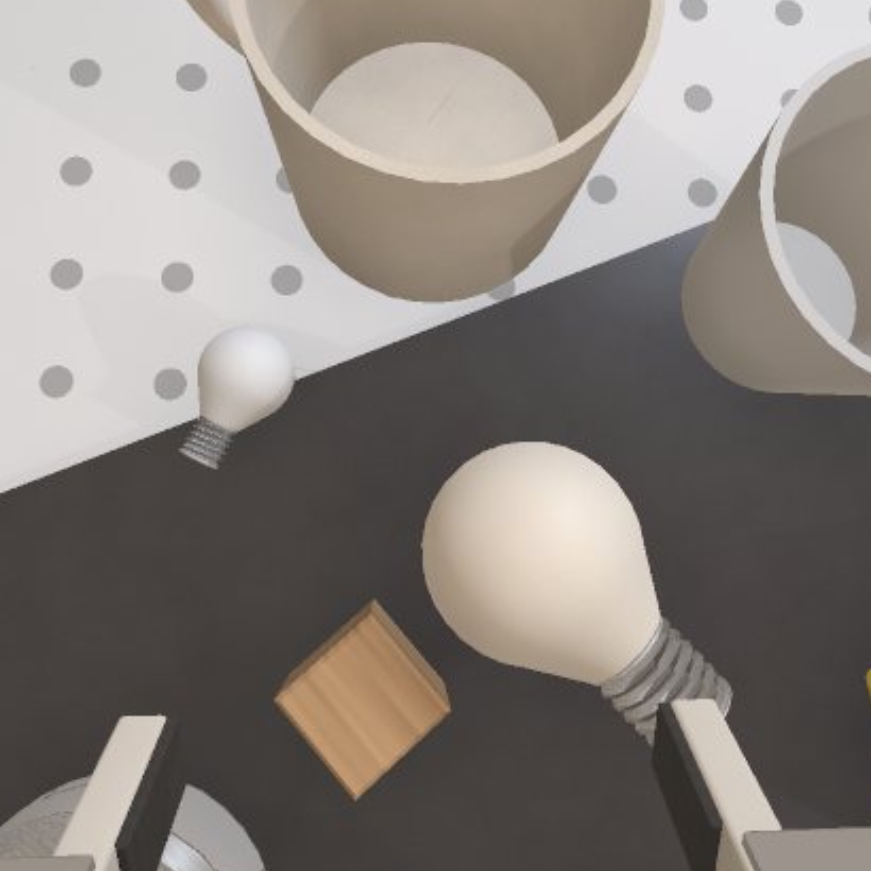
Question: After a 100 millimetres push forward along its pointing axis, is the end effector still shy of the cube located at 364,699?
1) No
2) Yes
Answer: 1

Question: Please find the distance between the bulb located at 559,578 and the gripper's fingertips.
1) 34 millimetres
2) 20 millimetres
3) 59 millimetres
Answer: 3

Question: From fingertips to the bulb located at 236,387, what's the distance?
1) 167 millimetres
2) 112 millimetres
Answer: 2

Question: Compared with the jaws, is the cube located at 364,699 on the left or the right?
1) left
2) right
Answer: 1

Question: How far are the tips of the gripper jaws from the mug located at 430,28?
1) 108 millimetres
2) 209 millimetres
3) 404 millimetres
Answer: 2

